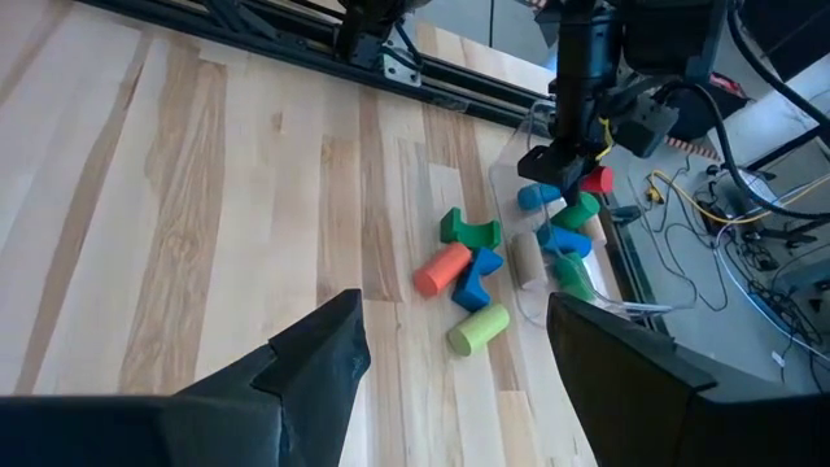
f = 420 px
The sideways correction needed to align the end effector with the small blue block at [471, 296] is 4cm to the right.
The lateral move that lines the hand up with the green block at [476, 235] is 5cm to the right.
